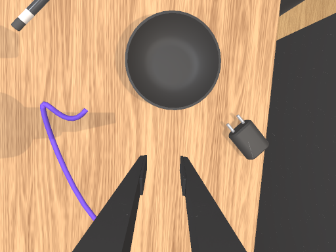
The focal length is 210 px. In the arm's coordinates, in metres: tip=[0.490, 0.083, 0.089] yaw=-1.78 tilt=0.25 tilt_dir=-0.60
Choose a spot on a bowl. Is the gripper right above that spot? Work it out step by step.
Bowl: at (172, 59)
Where the gripper would land: (155, 135)
Error right in the picture ≈ 0.022 m
Error up in the picture ≈ 0.105 m
Picture right, in the arm's axes = (cos(yaw), sin(yaw)) = (cos(-1.78), sin(-1.78)) = (-0.208, -0.978)
Picture up, in the arm's axes = (-sin(yaw), cos(yaw)) = (0.978, -0.208)
Move = error right · picture right + error up · picture up = 0.022 · (-0.208, -0.978) + 0.105 · (0.978, -0.208) = (0.098, -0.043) m
Goal = tip + move = (0.490, 0.083) + (0.098, -0.043) = (0.588, 0.040) m
Length of the move = √(0.098² + (-0.043)²) = 0.107 m
Lined up (within 0.02 m)? 0.107 ≥ 0.02, so no
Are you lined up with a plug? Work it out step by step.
Plug: at (248, 138)
Where the gripper would land: (155, 135)
Error right in the picture ≈ 0.128 m
Error up in the picture ≈ 0.001 m
Picture right, in the arm's axes = (cos(yaw), sin(yaw)) = (cos(-1.78), sin(-1.78)) = (-0.208, -0.978)
Picture up, in the arm's axes = (-sin(yaw), cos(yaw)) = (0.978, -0.208)
Move = error right · picture right + error up · picture up = 0.128 · (-0.208, -0.978) + 0.001 · (0.978, -0.208) = (-0.026, -0.125) m
Goal = tip + move = (0.490, 0.083) + (-0.026, -0.125) = (0.464, -0.042) m
Length of the move = √((-0.026)² + (-0.125)²) = 0.128 m
Lined up (within 0.02 m)? 0.128 ≥ 0.02, so no
